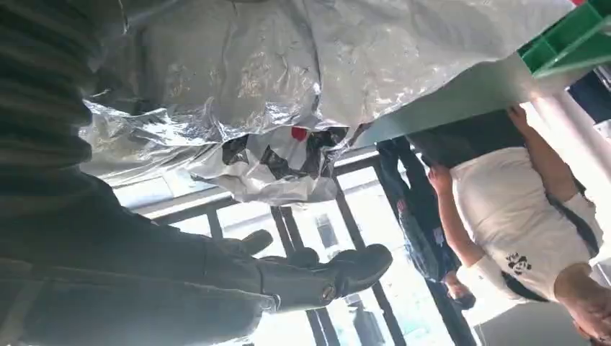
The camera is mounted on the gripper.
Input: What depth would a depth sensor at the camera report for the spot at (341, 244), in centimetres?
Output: Around 175 centimeters.
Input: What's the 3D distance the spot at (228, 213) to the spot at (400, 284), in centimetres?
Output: Around 102 centimeters.
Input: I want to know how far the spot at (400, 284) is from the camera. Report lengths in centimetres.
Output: Around 170 centimeters.
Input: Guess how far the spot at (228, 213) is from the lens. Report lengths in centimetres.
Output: Around 172 centimeters.
